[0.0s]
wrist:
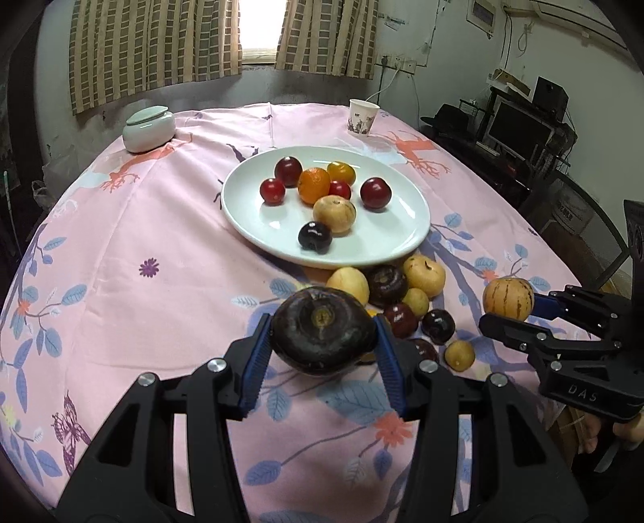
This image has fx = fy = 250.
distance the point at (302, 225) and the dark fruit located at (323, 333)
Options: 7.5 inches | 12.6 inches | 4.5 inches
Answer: 7.5 inches
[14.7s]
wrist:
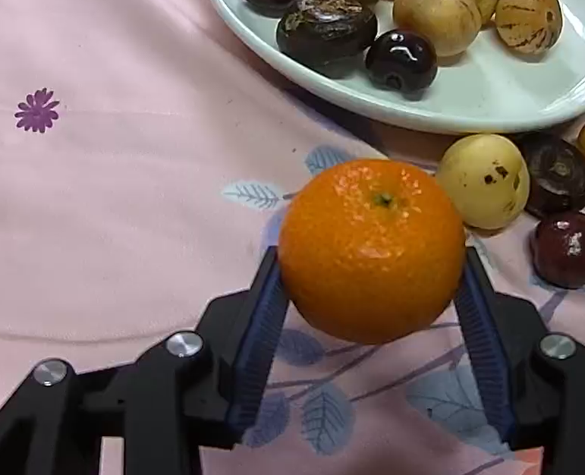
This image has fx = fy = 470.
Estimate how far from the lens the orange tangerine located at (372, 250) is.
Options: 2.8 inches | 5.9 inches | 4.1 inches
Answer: 4.1 inches
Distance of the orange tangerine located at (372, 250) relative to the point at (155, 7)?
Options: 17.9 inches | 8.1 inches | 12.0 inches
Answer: 8.1 inches
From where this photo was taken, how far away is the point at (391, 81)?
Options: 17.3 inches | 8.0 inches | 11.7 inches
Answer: 8.0 inches
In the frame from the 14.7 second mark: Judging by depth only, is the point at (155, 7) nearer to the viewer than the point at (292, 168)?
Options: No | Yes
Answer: No
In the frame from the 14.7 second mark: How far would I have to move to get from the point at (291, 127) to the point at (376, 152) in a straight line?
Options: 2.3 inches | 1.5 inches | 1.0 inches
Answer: 1.5 inches
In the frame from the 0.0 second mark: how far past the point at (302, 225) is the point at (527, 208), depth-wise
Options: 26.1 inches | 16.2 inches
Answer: 16.2 inches
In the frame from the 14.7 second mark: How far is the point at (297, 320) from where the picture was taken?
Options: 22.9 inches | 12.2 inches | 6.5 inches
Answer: 6.5 inches
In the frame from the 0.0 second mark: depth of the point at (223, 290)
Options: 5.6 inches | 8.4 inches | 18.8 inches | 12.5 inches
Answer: 8.4 inches
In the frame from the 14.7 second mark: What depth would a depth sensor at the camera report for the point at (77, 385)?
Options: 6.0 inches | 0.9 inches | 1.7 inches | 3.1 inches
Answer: 3.1 inches
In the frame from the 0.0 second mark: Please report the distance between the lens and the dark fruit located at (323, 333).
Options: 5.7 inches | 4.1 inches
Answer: 4.1 inches
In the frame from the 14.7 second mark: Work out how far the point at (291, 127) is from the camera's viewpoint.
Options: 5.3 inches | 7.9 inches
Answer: 7.9 inches
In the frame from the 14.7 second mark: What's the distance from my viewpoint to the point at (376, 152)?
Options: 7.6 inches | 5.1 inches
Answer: 7.6 inches
